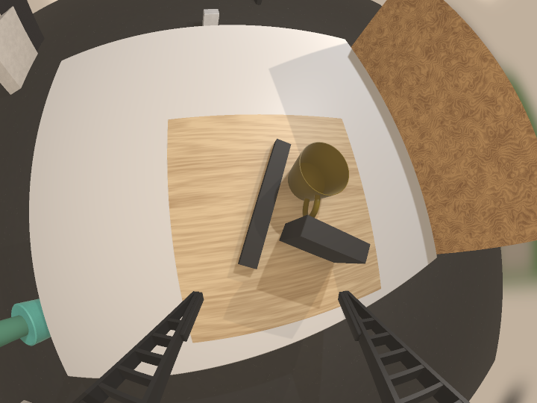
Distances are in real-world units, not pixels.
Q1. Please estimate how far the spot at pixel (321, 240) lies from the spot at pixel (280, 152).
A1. 18.0 cm

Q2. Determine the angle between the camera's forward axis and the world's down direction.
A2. 20°

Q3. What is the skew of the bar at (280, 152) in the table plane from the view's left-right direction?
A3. 74°

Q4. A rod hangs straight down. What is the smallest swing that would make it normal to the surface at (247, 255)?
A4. 0°

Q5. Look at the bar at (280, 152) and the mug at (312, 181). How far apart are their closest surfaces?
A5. 1.1 cm

